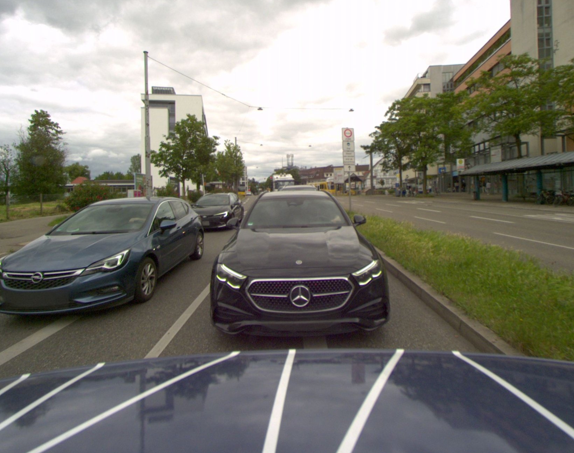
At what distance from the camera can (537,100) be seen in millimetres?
25001

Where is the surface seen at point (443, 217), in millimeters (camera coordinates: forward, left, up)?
(16729, -8283, 507)

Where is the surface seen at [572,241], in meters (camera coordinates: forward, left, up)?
(9.84, -8.87, -0.43)

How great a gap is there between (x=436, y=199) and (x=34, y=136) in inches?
2160

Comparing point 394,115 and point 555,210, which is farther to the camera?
point 394,115

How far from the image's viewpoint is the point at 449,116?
3457cm

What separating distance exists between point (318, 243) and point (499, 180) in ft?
151

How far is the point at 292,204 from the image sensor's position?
200 inches

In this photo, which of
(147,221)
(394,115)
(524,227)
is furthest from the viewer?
(394,115)

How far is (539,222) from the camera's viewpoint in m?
15.0

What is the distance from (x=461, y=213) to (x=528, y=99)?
1408cm

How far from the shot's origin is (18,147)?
1773 inches

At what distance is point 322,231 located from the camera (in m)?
5.27

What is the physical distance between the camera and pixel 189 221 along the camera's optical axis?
678 cm

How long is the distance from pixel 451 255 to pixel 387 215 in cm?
1284

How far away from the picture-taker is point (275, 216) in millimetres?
5460

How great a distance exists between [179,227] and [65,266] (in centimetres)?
245

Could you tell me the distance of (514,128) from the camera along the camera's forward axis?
24.3 meters

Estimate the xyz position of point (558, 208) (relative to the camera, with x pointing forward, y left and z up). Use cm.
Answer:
(1988, -1721, 116)

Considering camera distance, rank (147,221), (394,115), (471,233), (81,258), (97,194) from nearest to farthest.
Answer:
1. (81,258)
2. (147,221)
3. (471,233)
4. (97,194)
5. (394,115)

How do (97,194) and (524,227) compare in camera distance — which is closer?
(524,227)

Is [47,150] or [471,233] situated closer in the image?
[471,233]

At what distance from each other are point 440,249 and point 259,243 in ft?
13.1
